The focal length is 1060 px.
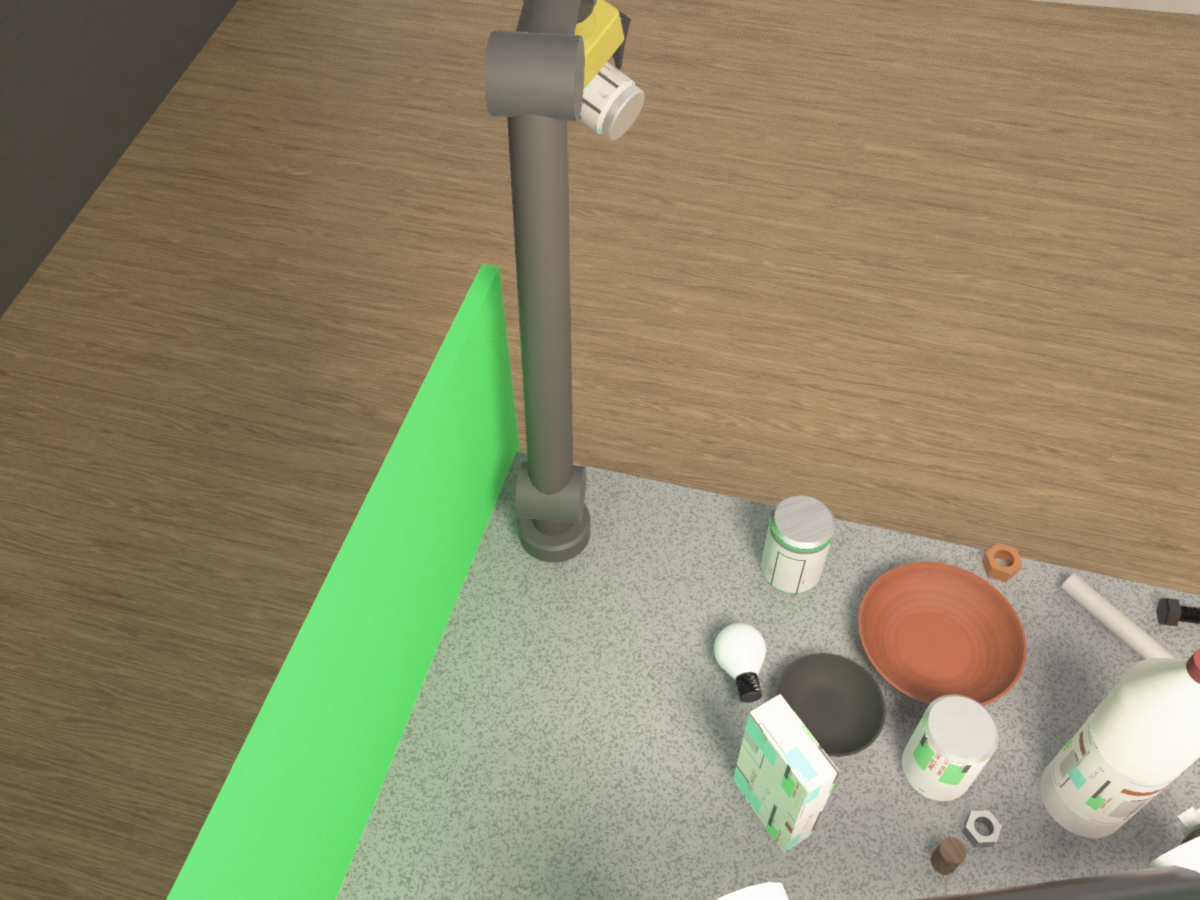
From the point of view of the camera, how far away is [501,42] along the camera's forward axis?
34.54 inches

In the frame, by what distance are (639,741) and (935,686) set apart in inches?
13.47

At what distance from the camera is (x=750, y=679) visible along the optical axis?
1173 millimetres

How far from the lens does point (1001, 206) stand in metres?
3.081

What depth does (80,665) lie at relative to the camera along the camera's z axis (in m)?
2.209

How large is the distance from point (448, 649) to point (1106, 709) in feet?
2.284

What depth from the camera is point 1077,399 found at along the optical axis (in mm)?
2628

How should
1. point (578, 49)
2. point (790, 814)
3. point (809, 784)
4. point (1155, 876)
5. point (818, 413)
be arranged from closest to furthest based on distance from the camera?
point (1155, 876), point (578, 49), point (809, 784), point (790, 814), point (818, 413)

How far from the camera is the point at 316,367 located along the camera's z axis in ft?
8.918

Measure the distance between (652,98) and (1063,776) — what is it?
9.143 feet

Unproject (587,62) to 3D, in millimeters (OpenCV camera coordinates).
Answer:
(-14, -446, 1222)

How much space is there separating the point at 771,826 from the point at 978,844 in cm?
21.3

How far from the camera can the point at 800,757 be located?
0.977 meters

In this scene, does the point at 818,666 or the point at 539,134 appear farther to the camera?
the point at 818,666

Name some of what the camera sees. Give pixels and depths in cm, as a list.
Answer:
- can [797, 543]: 119.9 cm

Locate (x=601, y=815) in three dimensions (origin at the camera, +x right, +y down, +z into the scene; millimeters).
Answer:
(2, 386, 1121)

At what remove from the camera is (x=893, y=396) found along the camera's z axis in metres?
2.639

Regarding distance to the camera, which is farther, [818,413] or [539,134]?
[818,413]
